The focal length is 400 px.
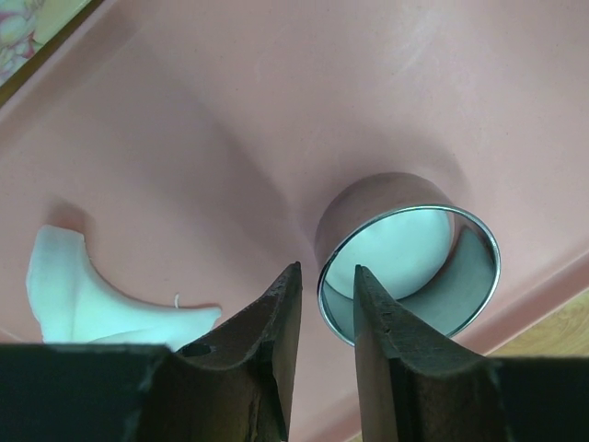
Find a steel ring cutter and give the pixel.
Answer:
(375, 198)

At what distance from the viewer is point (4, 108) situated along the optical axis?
146mm

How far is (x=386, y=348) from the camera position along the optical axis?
0.241 ft

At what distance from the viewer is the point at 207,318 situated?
0.189 meters

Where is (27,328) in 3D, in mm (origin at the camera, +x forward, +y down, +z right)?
(189, 49, -120)

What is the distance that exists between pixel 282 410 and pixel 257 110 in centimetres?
10.7

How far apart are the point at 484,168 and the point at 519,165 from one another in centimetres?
1.6

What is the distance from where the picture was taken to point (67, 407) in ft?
0.108

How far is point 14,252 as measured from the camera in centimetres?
17.1

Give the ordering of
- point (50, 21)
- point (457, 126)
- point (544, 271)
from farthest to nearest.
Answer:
point (544, 271) > point (457, 126) > point (50, 21)

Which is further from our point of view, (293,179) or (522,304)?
(522,304)

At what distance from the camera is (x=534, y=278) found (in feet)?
0.640

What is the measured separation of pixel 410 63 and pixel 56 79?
0.125 meters

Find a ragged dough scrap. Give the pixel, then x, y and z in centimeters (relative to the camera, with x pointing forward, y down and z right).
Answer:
(72, 295), at (17.0, 3.0, -9.0)

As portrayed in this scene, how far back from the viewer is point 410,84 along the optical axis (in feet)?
0.489

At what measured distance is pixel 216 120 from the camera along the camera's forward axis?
15.2 centimetres

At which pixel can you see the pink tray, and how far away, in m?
[210, 138], 0.155 m

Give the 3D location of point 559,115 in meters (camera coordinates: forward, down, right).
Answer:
(0.157, -0.045, 0.112)

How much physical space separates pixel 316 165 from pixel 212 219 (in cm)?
4.9
